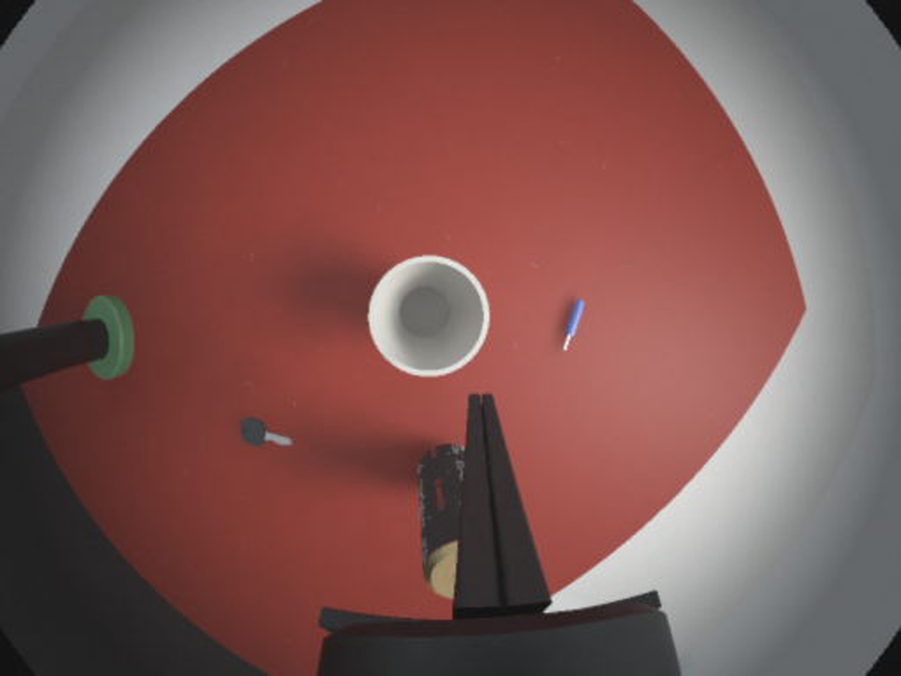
What would it take, sideways and vertically, for the arm to point at the key? Use centimeters. Round it.
left: 19cm, down: 11cm

How far away along the pointing direction is the key from the gripper fingertips? Use centimeters. Round it.
about 7cm

What's the lateral misalignment of the cup relative to the jaws? Use centimeters. Round it.
left: 3cm

